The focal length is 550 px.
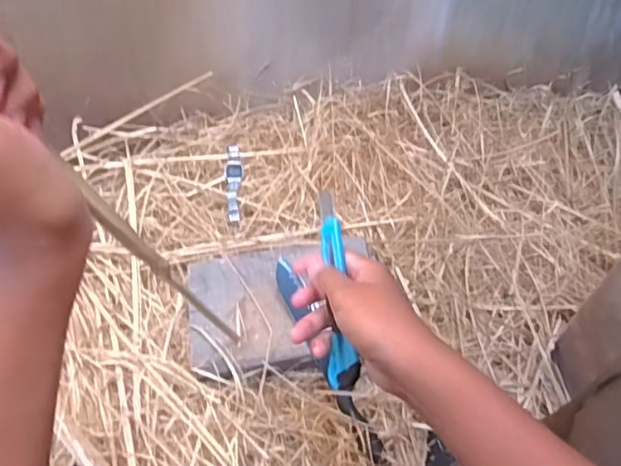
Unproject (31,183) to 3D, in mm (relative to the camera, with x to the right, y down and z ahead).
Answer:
(-116, -21, 232)

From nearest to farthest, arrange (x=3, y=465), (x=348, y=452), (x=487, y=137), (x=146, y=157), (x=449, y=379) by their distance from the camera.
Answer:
(x=3, y=465)
(x=449, y=379)
(x=348, y=452)
(x=146, y=157)
(x=487, y=137)

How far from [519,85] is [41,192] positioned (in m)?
1.118

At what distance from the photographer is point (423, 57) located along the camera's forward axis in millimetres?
1055

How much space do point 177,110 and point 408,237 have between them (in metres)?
0.501

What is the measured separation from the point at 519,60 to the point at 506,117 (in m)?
0.126

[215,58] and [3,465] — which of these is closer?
[3,465]

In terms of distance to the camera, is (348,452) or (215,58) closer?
(348,452)

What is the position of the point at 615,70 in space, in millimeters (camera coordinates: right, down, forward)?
(677, -360, 1189)

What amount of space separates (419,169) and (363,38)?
0.262 metres

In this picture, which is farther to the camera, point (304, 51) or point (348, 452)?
point (304, 51)

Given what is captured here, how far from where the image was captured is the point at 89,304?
864mm

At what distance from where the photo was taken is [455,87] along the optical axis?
3.586 ft

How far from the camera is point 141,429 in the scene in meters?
0.748

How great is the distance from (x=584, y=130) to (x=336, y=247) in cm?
89.2

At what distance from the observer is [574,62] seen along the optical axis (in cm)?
114.2

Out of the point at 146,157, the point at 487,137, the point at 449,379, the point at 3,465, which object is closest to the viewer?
the point at 3,465

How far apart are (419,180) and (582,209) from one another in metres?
0.315

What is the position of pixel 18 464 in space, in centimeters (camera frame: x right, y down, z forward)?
(-12.8, 10.2, 24.7)

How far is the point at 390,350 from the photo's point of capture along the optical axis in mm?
386

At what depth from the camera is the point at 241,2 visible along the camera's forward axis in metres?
0.908

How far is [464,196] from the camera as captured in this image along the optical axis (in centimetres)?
97.8

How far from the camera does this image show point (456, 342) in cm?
85.7
